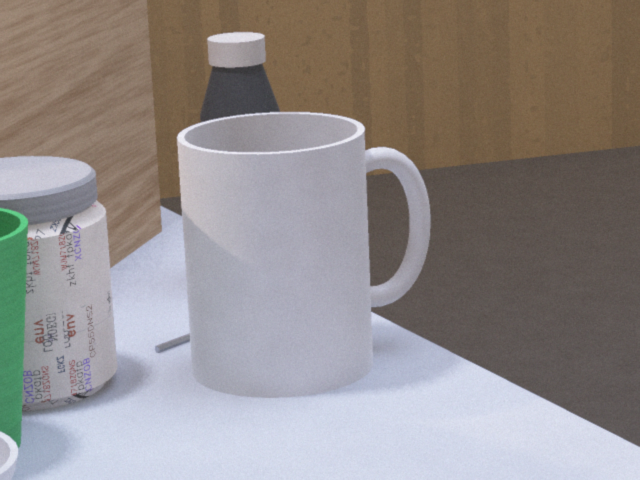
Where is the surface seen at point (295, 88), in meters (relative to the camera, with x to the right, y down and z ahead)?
(-0.058, -0.361, 4.793)

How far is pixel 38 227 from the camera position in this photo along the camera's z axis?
0.886 m

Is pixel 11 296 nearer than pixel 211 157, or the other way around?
pixel 11 296

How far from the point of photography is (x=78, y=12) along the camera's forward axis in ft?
3.502

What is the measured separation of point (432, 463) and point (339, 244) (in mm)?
123

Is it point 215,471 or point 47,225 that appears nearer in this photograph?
point 215,471

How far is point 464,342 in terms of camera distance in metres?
3.662

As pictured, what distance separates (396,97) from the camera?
15.972ft

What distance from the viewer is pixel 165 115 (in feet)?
15.496

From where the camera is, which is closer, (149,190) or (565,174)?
(149,190)

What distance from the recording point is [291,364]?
907mm

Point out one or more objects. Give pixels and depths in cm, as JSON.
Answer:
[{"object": "mug", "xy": [286, 251], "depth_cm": 89.2}]

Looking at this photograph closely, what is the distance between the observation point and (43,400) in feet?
2.959

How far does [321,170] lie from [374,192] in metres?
3.853

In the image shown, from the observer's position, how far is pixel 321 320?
0.906 meters

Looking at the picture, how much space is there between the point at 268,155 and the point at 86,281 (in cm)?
10.2

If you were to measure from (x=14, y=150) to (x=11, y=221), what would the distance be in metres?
0.148

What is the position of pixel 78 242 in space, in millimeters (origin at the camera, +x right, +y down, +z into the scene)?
(-107, 1, 895)
